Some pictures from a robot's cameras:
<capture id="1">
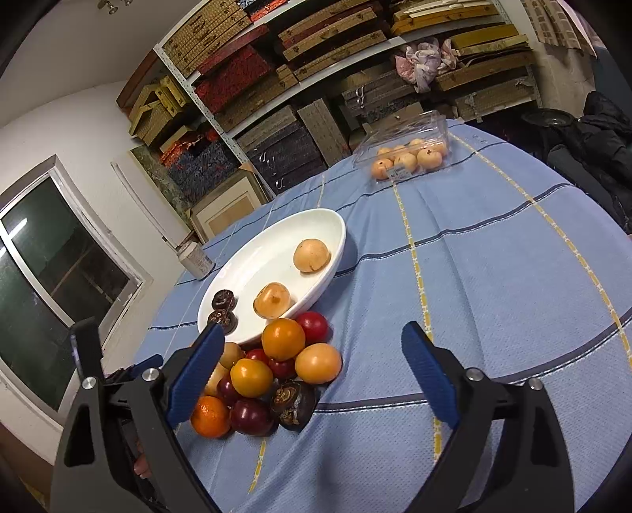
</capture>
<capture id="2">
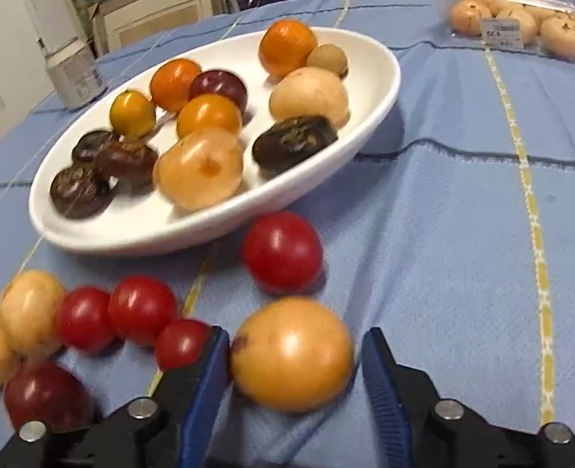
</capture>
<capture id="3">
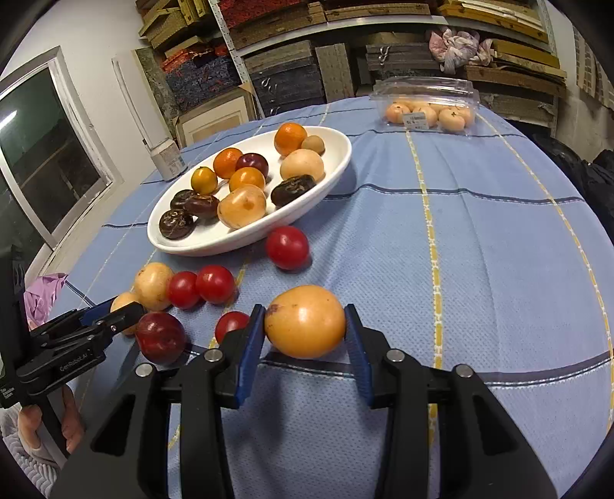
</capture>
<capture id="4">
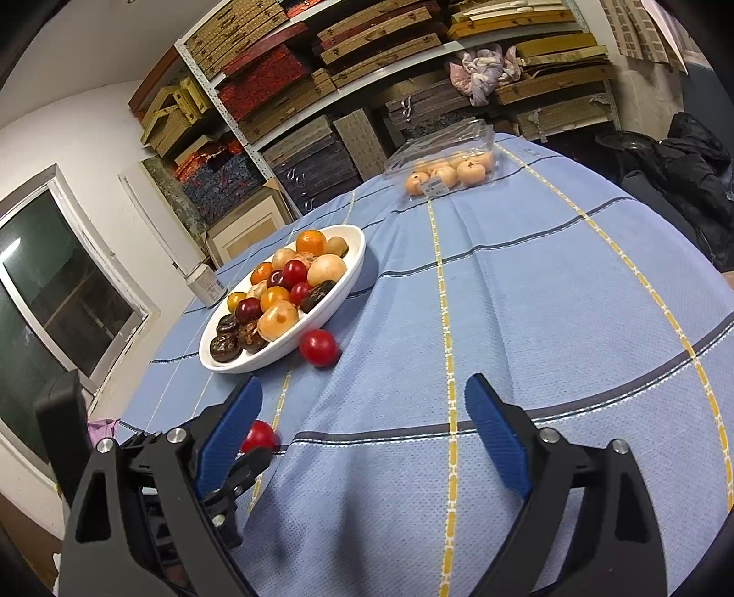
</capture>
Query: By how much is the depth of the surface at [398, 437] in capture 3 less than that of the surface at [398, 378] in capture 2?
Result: 4.7 centimeters
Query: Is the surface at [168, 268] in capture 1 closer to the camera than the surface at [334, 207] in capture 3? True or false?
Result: false
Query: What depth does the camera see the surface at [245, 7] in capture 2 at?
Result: 122.5 centimeters
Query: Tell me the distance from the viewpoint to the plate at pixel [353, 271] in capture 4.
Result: 26.6 centimeters
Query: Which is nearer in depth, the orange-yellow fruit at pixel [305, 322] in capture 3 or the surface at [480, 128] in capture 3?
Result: the orange-yellow fruit at pixel [305, 322] in capture 3
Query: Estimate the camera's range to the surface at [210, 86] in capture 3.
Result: 117.6 centimeters
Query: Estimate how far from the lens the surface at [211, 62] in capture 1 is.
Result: 85.3 centimeters
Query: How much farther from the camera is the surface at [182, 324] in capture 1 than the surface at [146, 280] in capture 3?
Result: 27.0 centimeters
